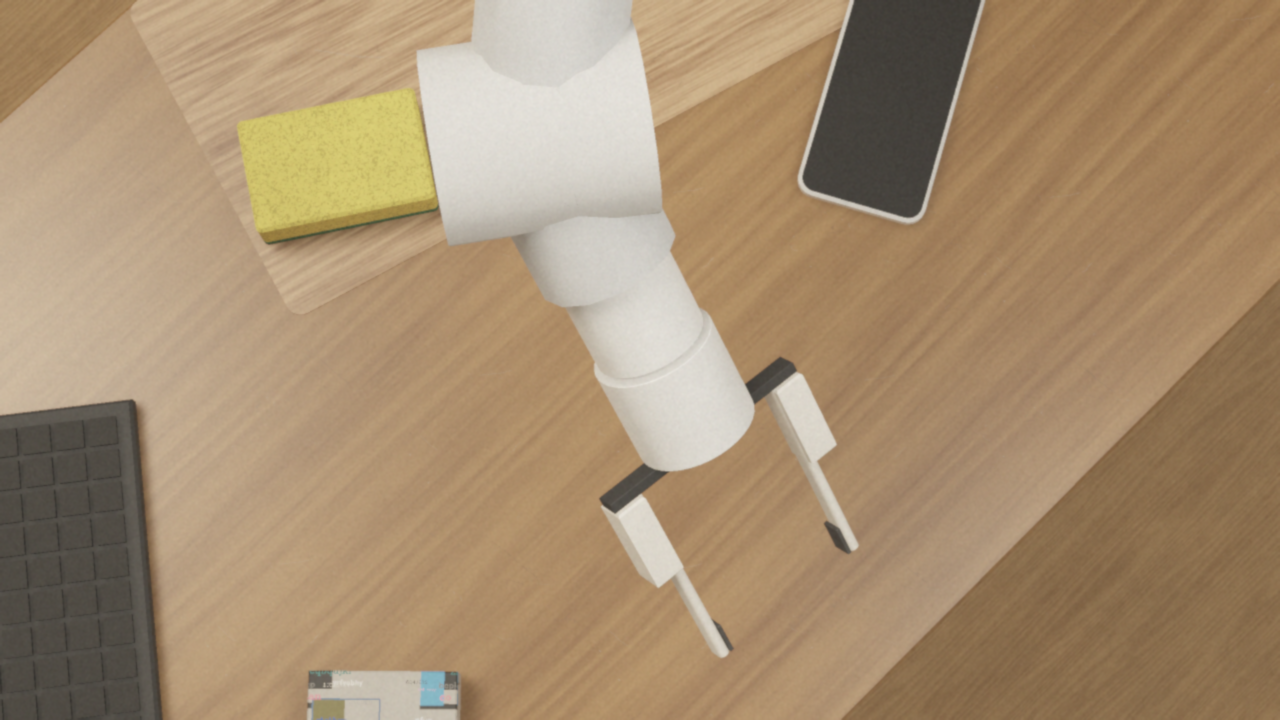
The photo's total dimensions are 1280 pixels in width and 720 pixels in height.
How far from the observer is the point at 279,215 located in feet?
4.281

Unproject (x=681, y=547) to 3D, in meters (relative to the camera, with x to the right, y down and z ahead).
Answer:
(0.024, 0.108, 1.304)

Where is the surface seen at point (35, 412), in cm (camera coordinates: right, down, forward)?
(-34.7, 3.0, 130.3)

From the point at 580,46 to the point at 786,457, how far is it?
436 millimetres

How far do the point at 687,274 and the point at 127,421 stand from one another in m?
0.334

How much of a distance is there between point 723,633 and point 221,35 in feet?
1.672

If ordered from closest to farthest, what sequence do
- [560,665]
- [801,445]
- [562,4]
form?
[562,4]
[801,445]
[560,665]

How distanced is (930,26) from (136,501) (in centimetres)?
54.2

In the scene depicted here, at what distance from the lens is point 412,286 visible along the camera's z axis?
1.332 metres

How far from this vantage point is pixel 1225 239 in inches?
52.78

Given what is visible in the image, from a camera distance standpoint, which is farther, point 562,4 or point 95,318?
point 95,318

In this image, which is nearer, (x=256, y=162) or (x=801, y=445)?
(x=801, y=445)

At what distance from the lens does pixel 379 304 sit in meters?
1.330

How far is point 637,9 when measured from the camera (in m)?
1.364

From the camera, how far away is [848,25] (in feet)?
4.443

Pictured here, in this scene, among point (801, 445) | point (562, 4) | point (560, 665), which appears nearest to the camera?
point (562, 4)

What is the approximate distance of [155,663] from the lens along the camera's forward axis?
50.37 inches

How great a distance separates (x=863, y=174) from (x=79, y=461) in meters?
0.483

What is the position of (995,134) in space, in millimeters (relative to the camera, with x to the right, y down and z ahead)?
(212, -134, 1352)

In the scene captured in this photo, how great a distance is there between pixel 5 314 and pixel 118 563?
0.547 feet

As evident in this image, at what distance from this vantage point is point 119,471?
129.3 centimetres

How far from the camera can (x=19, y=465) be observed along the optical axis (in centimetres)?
129.5
